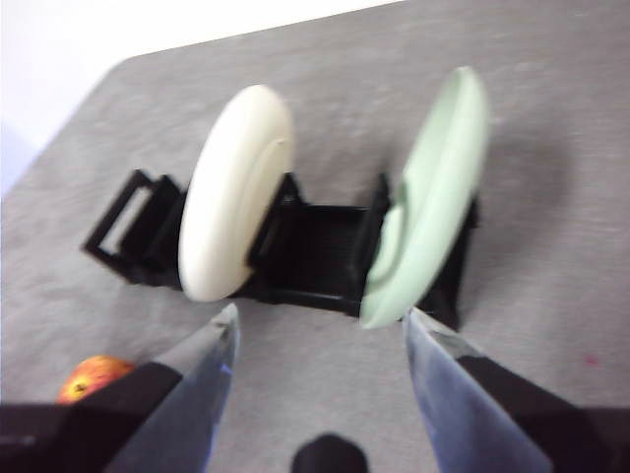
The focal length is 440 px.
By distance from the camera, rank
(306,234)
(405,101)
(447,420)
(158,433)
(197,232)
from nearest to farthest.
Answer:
(158,433) → (447,420) → (197,232) → (306,234) → (405,101)

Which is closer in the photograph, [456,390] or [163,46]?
[456,390]

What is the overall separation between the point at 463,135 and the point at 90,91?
958mm

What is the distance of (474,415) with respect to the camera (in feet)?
0.290

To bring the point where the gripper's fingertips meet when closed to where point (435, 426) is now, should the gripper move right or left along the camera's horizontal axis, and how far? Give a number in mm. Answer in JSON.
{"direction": "right", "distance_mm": 27}

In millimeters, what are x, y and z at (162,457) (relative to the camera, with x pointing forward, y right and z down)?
(83, -30, 41)

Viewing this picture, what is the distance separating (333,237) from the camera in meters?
0.467

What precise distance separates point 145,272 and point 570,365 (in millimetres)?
431

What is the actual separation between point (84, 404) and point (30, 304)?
0.638 m

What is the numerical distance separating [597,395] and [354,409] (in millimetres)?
173

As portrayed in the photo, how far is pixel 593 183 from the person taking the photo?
39.2cm

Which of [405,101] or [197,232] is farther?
[405,101]

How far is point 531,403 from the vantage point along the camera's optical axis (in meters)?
0.081

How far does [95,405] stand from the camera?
0.077 meters

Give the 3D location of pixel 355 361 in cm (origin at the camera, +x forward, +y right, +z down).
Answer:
(38.2, 2.8, 10.8)

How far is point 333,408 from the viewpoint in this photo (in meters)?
0.365

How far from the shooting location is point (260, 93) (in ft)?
1.174

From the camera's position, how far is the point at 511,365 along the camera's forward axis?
0.335m

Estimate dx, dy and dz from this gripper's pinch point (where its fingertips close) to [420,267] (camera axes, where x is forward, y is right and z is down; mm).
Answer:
(125, 57, -7)

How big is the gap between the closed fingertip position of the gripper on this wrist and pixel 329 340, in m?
0.278

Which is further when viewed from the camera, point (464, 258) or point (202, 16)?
point (202, 16)

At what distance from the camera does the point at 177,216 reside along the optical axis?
0.477m

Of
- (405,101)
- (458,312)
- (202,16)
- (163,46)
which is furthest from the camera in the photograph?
(163,46)

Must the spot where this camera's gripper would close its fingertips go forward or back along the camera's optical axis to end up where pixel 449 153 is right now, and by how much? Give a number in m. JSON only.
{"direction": "forward", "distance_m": 0.110}

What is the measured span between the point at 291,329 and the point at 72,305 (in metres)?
0.322

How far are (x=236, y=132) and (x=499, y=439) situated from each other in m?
0.281

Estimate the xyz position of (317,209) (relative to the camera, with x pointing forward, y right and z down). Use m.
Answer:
(0.480, -0.006, -0.028)
